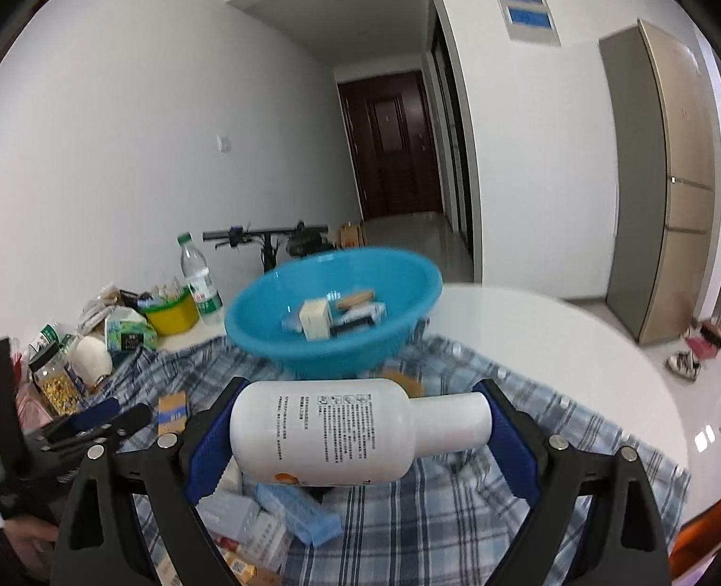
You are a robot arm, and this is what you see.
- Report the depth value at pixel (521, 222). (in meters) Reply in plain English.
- 1.42 meters.
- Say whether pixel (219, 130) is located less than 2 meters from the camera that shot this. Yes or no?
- yes
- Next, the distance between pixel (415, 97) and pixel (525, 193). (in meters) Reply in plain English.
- Around 2.96 meters.
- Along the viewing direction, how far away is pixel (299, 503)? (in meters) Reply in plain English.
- Looks like 0.20 meters.
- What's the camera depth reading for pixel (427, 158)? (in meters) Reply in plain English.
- Close to 3.73 meters.
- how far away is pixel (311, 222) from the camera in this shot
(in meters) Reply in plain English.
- Maybe 2.44 meters.
